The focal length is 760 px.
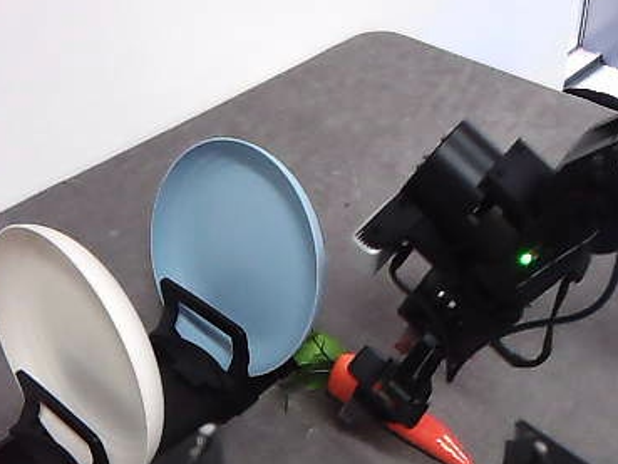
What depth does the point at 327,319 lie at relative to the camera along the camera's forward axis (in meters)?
0.728

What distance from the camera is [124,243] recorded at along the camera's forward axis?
838mm

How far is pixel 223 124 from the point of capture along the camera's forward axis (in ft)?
3.382

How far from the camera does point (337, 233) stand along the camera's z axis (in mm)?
831

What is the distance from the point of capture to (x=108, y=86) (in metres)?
0.943

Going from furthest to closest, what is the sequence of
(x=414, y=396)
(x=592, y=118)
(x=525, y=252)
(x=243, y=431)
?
(x=592, y=118), (x=243, y=431), (x=414, y=396), (x=525, y=252)

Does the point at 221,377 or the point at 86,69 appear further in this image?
the point at 86,69

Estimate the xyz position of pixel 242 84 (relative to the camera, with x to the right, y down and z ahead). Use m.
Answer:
(-0.092, -0.205, 1.096)

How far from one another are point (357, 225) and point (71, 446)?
38.0 centimetres

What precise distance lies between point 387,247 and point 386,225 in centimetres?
1.6

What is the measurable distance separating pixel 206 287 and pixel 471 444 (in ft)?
0.875

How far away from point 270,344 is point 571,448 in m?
0.261

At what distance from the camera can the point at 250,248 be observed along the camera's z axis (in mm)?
661

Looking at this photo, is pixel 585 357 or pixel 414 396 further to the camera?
pixel 585 357

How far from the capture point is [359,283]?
764 millimetres

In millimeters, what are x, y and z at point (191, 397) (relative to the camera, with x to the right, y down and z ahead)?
(-100, 142, 649)

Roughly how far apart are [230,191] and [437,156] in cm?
25.7

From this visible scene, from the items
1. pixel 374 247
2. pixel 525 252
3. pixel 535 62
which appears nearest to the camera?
pixel 525 252

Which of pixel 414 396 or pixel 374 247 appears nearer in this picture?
pixel 374 247

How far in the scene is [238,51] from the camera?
3.511 ft

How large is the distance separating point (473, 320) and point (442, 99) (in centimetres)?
59.3

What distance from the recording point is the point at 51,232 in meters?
0.517

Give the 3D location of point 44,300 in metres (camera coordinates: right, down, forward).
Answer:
(-0.200, 0.053, 0.594)
